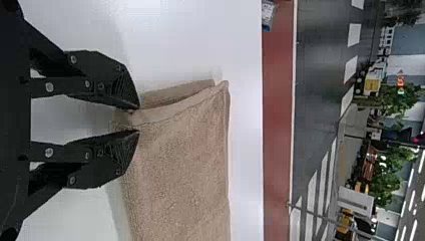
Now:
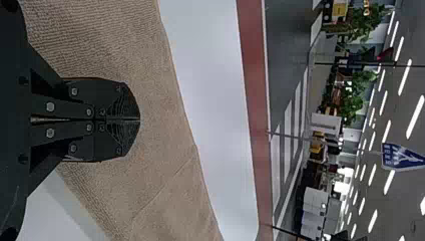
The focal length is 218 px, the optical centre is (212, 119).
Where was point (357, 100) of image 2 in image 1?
[393, 180]
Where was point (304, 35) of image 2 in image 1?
[334, 105]
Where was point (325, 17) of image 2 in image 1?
[356, 90]
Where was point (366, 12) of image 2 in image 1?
[400, 91]
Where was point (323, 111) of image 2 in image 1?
[352, 186]
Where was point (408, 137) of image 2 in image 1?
out of view
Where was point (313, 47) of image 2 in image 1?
[343, 118]
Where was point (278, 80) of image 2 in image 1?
[303, 150]
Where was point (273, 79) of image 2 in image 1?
[298, 149]
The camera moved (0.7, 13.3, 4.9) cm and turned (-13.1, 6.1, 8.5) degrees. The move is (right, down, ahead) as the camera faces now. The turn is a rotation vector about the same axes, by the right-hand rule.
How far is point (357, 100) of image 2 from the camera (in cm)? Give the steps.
Match in image 1: (393, 180)
Lens distortion: small
Without the rotation = (393, 180) rotated by (13.1, -6.1, -8.5) degrees = (356, 103)
Parallax in y = 103 - 100 = 3 px, too small to triangulate
Estimated depth ≈ 979.8 cm
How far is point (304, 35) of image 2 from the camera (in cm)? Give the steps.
Match in image 1: (334, 105)
Lens distortion: small
Without the rotation = (334, 105) rotated by (13.1, -6.1, -8.5) degrees = (303, 39)
Parallax in y = 39 - 35 = 4 px, too small to triangulate
Estimated depth ≈ 518.6 cm
